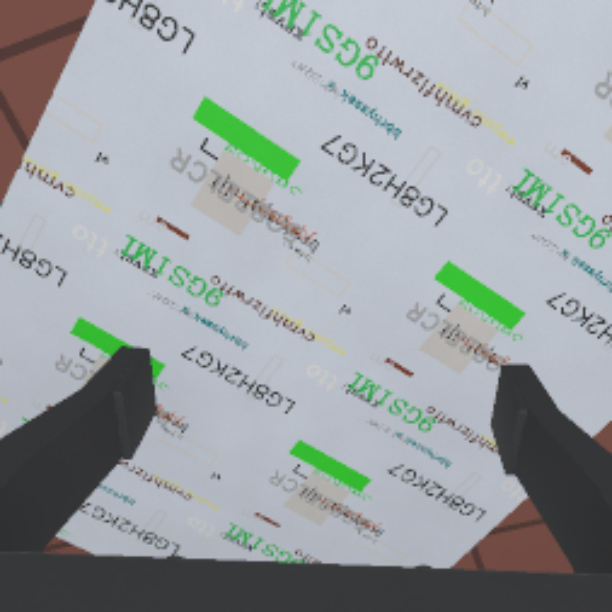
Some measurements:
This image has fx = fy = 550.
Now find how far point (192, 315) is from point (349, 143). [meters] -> Around 0.079 m, point to point.
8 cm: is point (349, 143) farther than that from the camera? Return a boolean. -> true
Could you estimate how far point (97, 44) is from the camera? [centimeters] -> Looks like 15.4 cm.
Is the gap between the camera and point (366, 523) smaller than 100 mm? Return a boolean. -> false
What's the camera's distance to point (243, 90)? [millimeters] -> Around 155 mm.
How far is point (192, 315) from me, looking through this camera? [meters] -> The camera is 0.192 m from point (192, 315).
